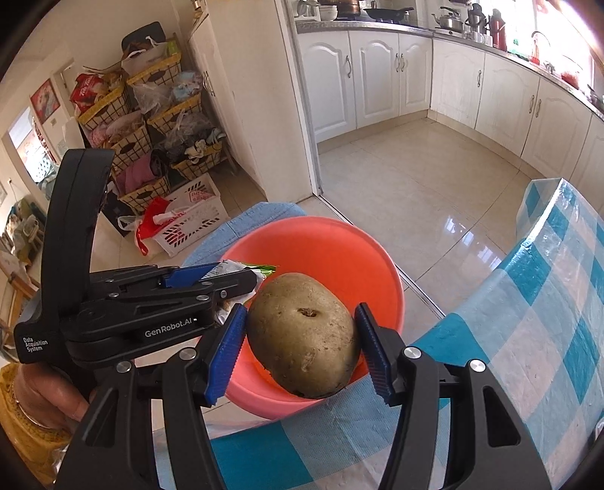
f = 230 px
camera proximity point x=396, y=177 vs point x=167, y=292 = point x=167, y=292
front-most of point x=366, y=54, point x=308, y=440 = point x=308, y=440
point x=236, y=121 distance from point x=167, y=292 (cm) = 81.9
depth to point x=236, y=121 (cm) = 73.9
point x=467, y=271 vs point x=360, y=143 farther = point x=360, y=143
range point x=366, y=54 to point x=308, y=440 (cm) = 146.4
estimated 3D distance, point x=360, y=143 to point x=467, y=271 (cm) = 98.1
